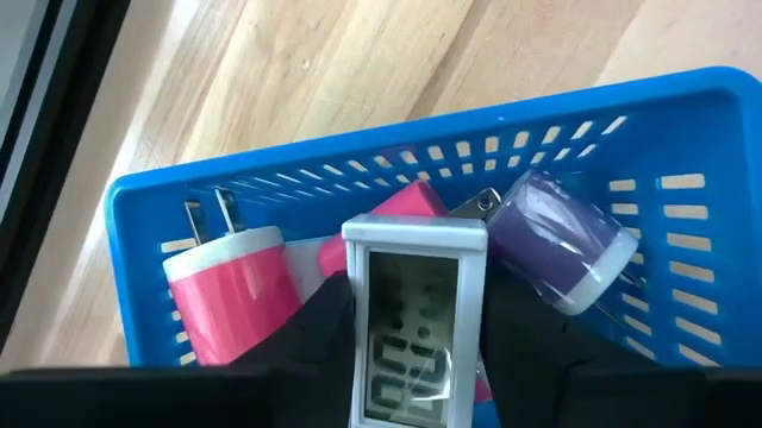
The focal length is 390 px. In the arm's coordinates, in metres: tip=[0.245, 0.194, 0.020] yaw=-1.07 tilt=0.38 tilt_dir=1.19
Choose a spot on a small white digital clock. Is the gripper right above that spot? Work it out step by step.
Small white digital clock: at (416, 320)
Going straight down, the gripper lands at: (420, 284)
Gap right in the image ≈ 0.001 m
Gap up in the image ≈ -0.004 m
Image right, in the arm's axes = (cos(yaw), sin(yaw)) = (cos(-1.07), sin(-1.07)) = (0.480, -0.877)
Image up, in the arm's axes = (-sin(yaw), cos(yaw)) = (0.877, 0.480)
Move = gap right * image right + gap up * image up = 0.001 * (0.480, -0.877) + (-0.004) * (0.877, 0.480) = (-0.003, -0.003) m
New position = tip + move = (0.245, 0.194) + (-0.003, -0.003) = (0.242, 0.191) m
Distance to move = sqrt((-0.003)^2 + (-0.003)^2) = 0.004 m
Lined up (within 0.02 m)? 0.004 < 0.02, so yes
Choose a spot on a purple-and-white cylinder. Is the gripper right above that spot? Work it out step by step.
Purple-and-white cylinder: at (557, 238)
Going straight down, the gripper lands at: (420, 284)
Gap right in the image ≈ 0.037 m
Gap up in the image ≈ 0.014 m
Image right, in the arm's axes = (cos(yaw), sin(yaw)) = (cos(-1.07), sin(-1.07)) = (0.480, -0.877)
Image up, in the arm's axes = (-sin(yaw), cos(yaw)) = (0.877, 0.480)
Move = gap right * image right + gap up * image up = 0.037 * (0.480, -0.877) + 0.014 * (0.877, 0.480) = (0.030, -0.026) m
New position = tip + move = (0.245, 0.194) + (0.030, -0.026) = (0.275, 0.168) m
Distance to move = sqrt(0.030^2 + (-0.026)^2) = 0.040 m
Lined up (within 0.02 m)? 0.040 >= 0.02, so no
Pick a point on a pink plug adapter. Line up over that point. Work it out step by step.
Pink plug adapter: at (229, 285)
Going straight down, the gripper lands at: (420, 284)
Gap right in the image ≈ -0.048 m
Gap up in the image ≈ 0.002 m
Image right, in the arm's axes = (cos(yaw), sin(yaw)) = (cos(-1.07), sin(-1.07)) = (0.480, -0.877)
Image up, in the arm's axes = (-sin(yaw), cos(yaw)) = (0.877, 0.480)
Move = gap right * image right + gap up * image up = -0.048 * (0.480, -0.877) + 0.002 * (0.877, 0.480) = (-0.021, 0.043) m
New position = tip + move = (0.245, 0.194) + (-0.021, 0.043) = (0.224, 0.237) m
Distance to move = sqrt((-0.021)^2 + 0.043^2) = 0.048 m
Lined up before moving (within 0.02 m)? 0.048 >= 0.02, so no
